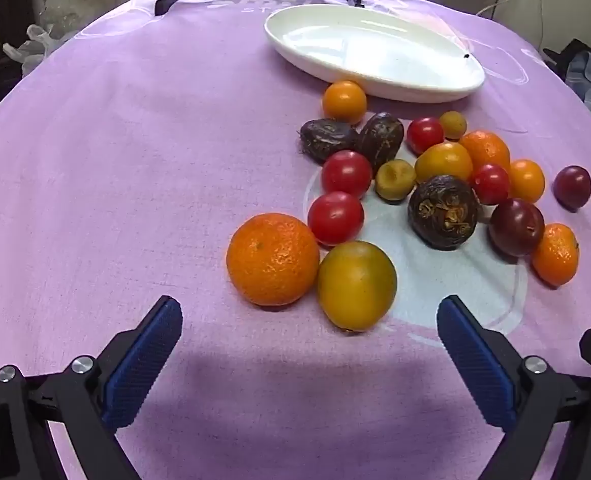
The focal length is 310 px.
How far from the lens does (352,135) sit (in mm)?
201

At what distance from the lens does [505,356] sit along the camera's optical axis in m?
0.07

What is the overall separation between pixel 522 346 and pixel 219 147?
24.1 cm

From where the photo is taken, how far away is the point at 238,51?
0.30m

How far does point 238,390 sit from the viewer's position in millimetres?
131

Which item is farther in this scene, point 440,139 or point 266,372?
point 440,139

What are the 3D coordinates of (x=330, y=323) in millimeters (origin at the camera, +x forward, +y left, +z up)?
(151, -17, -42)

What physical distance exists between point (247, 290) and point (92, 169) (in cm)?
15.9

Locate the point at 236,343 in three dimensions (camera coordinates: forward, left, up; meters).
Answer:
(0.143, 0.028, -0.050)

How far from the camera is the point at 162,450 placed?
11.0 cm

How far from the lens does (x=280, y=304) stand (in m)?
0.14

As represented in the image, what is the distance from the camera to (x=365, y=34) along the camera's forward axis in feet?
1.13

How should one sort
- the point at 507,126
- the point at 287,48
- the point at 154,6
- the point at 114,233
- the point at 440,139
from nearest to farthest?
the point at 114,233 < the point at 440,139 < the point at 287,48 < the point at 507,126 < the point at 154,6

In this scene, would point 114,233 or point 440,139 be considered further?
point 440,139

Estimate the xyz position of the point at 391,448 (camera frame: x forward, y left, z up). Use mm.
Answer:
(117, -43, -98)

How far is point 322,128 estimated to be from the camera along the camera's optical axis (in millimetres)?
203

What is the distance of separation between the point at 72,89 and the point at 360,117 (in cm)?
30.3

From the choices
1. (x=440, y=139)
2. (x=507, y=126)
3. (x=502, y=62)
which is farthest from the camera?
(x=502, y=62)

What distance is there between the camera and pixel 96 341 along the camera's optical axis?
0.438ft

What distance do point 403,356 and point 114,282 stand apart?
0.16 meters

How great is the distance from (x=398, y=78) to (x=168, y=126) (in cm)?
23.1

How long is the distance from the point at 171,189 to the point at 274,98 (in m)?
0.12

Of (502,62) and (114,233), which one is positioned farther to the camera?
(502,62)
